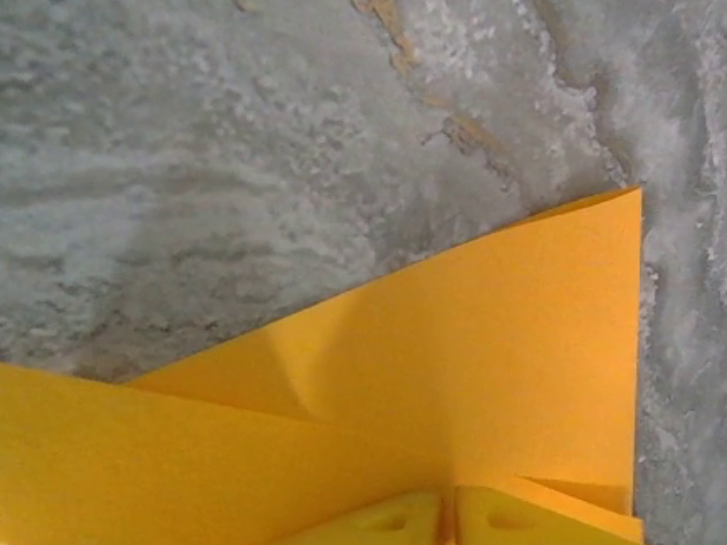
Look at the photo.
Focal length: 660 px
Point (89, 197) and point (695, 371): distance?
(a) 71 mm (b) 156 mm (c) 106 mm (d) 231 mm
(c)
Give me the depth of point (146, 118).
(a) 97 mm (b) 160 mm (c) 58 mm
(c)
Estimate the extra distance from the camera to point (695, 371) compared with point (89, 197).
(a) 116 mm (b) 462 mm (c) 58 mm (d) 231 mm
(c)
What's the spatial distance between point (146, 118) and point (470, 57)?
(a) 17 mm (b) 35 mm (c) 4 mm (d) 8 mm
(b)
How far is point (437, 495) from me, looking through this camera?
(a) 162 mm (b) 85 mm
(b)
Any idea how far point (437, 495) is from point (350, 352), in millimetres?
25 mm.
